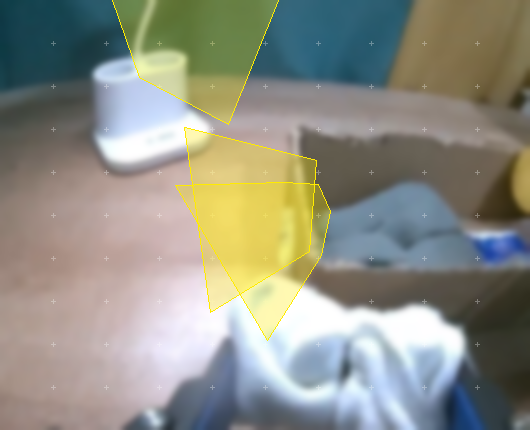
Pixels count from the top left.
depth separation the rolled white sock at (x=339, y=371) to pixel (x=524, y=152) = 14.5 centimeters.
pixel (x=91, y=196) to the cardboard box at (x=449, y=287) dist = 26.2 centimeters.
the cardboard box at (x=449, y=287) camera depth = 15.6 centimeters.
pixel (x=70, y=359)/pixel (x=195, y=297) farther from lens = Pixel (x=195, y=297).
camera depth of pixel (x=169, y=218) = 26.7 centimeters.
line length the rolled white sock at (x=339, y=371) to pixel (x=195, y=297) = 13.6 centimeters.
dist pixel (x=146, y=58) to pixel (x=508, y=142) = 44.7 centimeters.
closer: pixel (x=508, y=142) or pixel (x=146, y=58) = Pixel (x=146, y=58).
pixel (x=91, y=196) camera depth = 28.1 centimeters.
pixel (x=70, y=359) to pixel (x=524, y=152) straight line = 34.1 centimeters.
